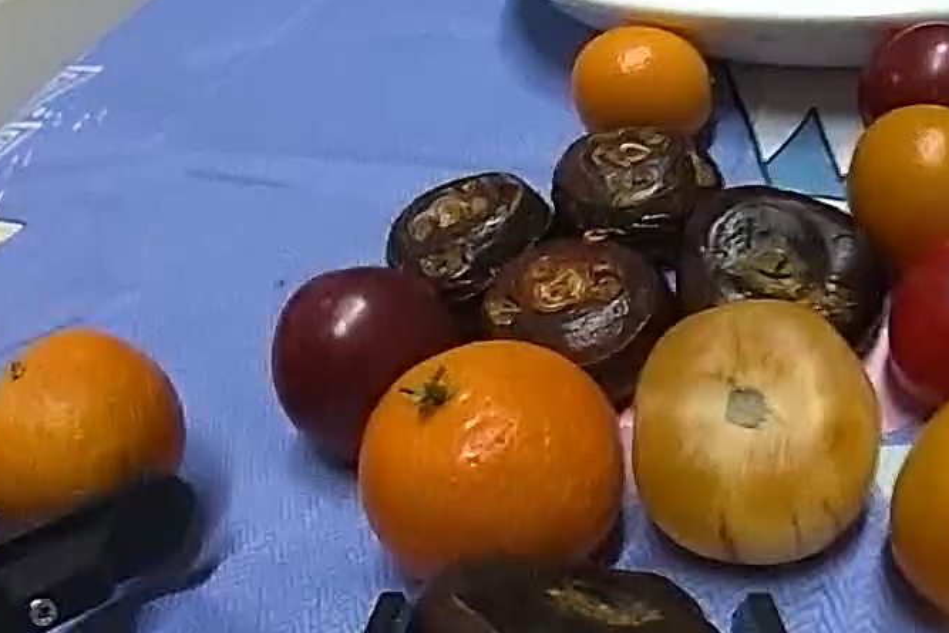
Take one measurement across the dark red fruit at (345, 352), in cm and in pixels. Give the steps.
Physical span: about 3.9 cm
Endpoints: (288, 416), (416, 274)
Span in the image = sqrt((416 - 288)^2 + (416 - 274)^2) = 191 px
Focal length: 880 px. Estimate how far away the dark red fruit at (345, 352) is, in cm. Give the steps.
Depth = focal length * physical span / span in the image = 880 * 3.9 / 191 = 18.0 cm
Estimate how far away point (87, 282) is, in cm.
27.2
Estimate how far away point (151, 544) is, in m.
0.150
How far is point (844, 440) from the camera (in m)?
0.128
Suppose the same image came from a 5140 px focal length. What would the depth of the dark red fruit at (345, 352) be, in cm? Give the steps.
Depth = focal length * physical span / span in the image = 5140 * 3.9 / 191 = 105.0 cm
